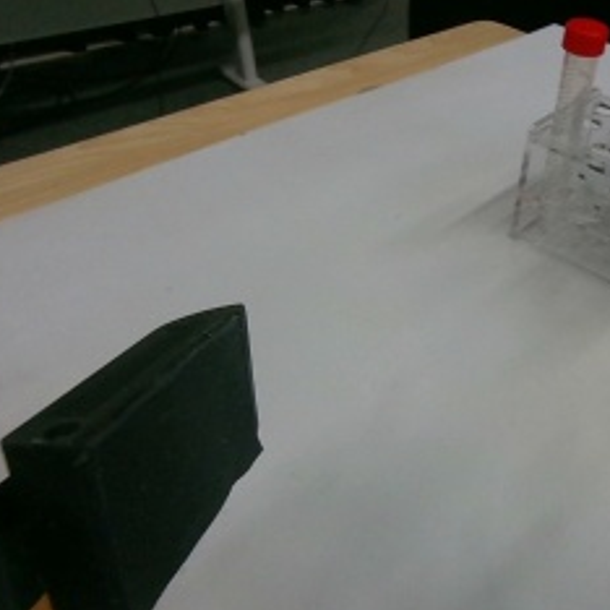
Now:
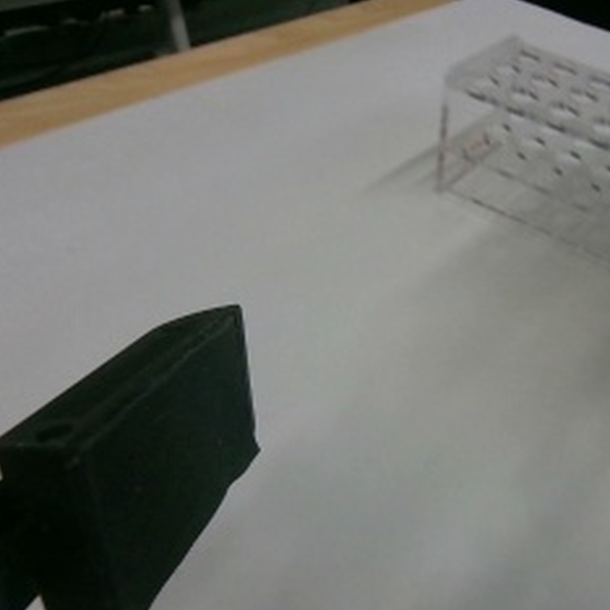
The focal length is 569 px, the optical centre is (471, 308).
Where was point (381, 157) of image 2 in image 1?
[455, 199]
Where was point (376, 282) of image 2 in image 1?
[453, 328]
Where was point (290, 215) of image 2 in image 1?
[370, 256]
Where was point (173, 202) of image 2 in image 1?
[261, 239]
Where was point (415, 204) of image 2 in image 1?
[489, 248]
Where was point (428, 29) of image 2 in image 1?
[497, 66]
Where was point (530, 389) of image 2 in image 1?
[604, 446]
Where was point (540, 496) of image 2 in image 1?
out of view
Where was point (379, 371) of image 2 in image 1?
[457, 420]
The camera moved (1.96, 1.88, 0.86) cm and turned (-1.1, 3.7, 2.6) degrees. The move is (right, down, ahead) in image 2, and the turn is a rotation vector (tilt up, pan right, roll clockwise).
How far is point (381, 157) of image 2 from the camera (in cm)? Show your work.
Same point in image 1: (455, 199)
Lens distortion: small
With the camera's turn undone = (455, 199) rotated by (1.1, -3.7, -2.6) degrees = (413, 189)
Disparity in x = 413 - 381 = 32 px
Pixels from centre = 413 - 471 = -58 px
Depth = (focal length · move right - pixels from centre · move ahead) / disparity = (569 · 1.96 - (-58) · 0.86) / 32 = (1115.24 - (-49.88)) / 32 = 1165.12 / 32 = 36.4 cm
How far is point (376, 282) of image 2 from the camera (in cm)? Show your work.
Same point in image 1: (453, 328)
Lens distortion: small
With the camera's turn undone = (453, 328) rotated by (1.1, -3.7, -2.6) degrees = (417, 319)
Disparity in x = 417 - 376 = 41 px
Pixels from centre = 417 - 471 = -54 px
Depth = (focal length · move right - pixels from centre · move ahead) / disparity = (569 · 1.96 - (-54) · 0.86) / 41 = (1115.24 - (-46.44)) / 41 = 1161.68 / 41 = 28.3 cm
